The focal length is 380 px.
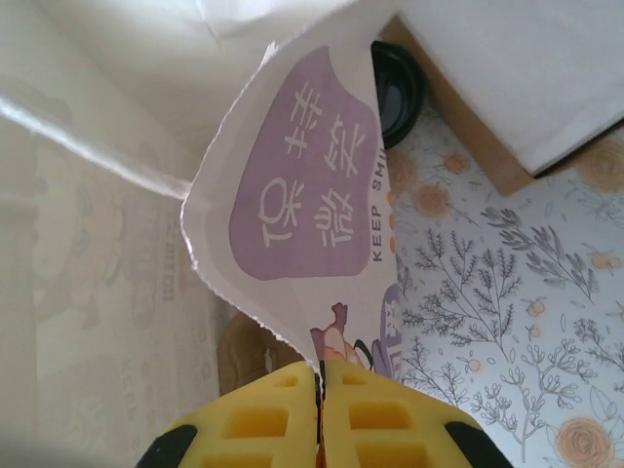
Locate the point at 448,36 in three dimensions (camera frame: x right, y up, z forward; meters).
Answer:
(0.103, 0.151, 0.289)

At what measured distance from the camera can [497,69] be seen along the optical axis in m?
0.282

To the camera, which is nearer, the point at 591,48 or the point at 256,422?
the point at 256,422

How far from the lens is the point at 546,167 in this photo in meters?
0.264

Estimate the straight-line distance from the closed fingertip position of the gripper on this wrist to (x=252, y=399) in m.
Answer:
0.026

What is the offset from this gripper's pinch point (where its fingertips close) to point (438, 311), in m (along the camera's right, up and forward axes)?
(0.101, -0.029, 0.222)

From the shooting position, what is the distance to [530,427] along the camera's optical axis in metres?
0.297

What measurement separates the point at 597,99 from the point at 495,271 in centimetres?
14.3

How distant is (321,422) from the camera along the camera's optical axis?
0.063 meters

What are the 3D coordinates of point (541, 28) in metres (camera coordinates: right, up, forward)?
(0.170, 0.154, 0.282)

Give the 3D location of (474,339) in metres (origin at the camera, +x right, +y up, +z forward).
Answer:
(0.130, -0.087, 0.309)

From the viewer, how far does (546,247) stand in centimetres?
30.8

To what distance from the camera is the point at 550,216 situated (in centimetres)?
31.0

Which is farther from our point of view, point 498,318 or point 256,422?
point 498,318

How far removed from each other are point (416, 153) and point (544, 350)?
19.1cm

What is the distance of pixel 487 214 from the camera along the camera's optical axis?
317 mm

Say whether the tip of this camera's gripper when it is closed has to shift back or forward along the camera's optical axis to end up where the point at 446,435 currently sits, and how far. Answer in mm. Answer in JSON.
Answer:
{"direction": "back", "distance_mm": 35}

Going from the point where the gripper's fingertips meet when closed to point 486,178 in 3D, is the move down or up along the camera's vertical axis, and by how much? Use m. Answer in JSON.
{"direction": "up", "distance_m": 0.082}

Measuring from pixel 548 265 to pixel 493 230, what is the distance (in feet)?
0.166

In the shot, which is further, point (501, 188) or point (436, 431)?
point (501, 188)

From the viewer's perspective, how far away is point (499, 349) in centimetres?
30.6

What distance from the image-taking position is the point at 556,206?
310 mm

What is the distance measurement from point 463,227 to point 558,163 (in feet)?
0.275

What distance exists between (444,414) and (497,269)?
0.280 meters
